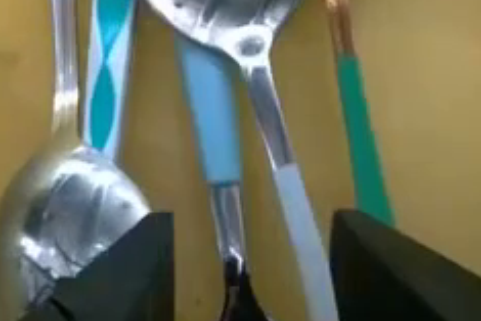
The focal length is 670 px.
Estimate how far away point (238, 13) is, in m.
0.146
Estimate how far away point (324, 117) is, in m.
0.158
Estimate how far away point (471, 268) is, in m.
0.143
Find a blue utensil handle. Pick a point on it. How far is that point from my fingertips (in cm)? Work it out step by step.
Where the fingertips would meet: pixel (268, 250), depth ≈ 10.9 cm
Blue utensil handle: pixel (203, 68), depth ≈ 14.9 cm
Forward = object depth − fingertip depth = 14.9 − 10.9 = 4.0 cm
Right of the fingertips ≈ -1.0 cm
Down from the fingertips ≈ -3.4 cm
Distance = √(forward² + right² + down²) = √(4.0² + (-1.0)² + (-3.4)²) = 5.3 cm
